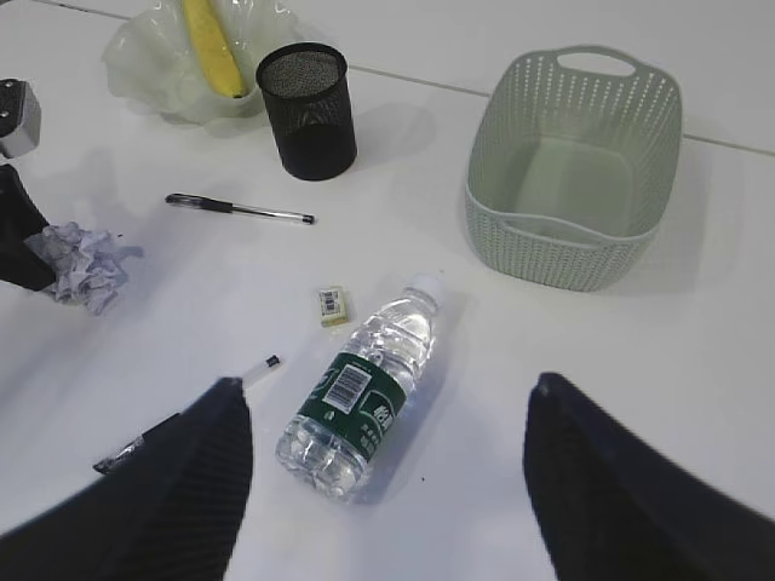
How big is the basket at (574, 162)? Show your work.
Actual span ≈ 22.2 cm
Edge pixels: (541, 282), (604, 47)
Span in the image = sqrt((604 - 541)^2 + (282 - 47)^2) = 243 px
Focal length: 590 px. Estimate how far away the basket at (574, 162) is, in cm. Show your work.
Depth = focal length * actual span / span in the image = 590 * 22.2 / 243 = 53.9 cm
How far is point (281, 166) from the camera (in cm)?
62.1
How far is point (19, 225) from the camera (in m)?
0.46
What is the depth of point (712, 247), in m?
0.52
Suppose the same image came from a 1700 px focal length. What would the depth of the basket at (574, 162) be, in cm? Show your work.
Depth = focal length * actual span / span in the image = 1700 * 22.2 / 243 = 155.3 cm
